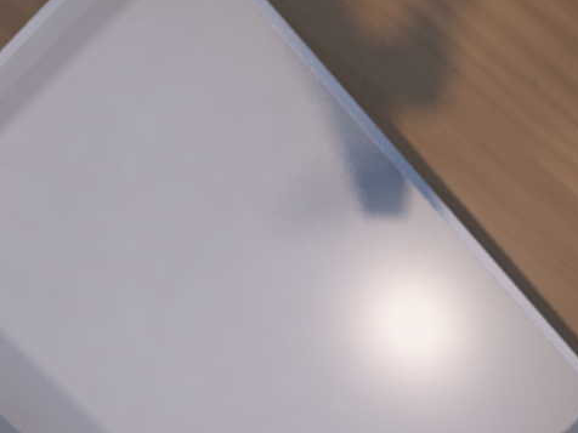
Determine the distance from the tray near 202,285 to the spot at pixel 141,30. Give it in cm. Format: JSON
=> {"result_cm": 7}
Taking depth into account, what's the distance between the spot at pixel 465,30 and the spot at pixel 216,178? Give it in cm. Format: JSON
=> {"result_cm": 7}
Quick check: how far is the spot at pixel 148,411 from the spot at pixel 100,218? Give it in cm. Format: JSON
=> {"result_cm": 6}
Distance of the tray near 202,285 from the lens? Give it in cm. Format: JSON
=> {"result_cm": 18}
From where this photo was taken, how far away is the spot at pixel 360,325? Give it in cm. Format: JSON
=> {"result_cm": 19}
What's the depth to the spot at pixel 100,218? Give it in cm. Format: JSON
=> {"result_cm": 18}
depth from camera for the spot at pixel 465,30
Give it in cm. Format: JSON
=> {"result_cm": 17}
